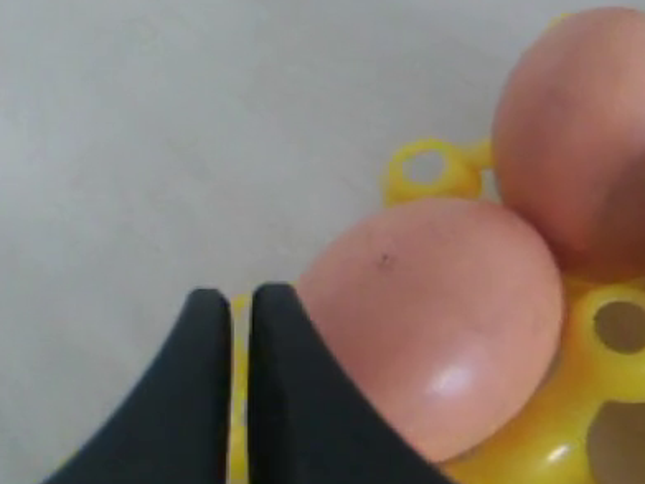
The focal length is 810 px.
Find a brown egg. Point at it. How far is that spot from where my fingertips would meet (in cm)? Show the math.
Where the fingertips would meet: pixel (238, 342), depth ≈ 12.0 cm
Brown egg: pixel (434, 321), depth ≈ 12.3 cm
Forward = object depth - fingertip depth = 12.3 - 12.0 = 0.3 cm
Right of the fingertips ≈ 3.0 cm
Down from the fingertips ≈ -0.2 cm
Total distance = sqrt(forward^2 + right^2 + down^2) = sqrt(0.3^2 + 3.0^2 + (-0.2)^2) = 3.0 cm
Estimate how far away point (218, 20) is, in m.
0.272
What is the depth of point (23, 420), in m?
0.220
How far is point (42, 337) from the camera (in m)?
0.231
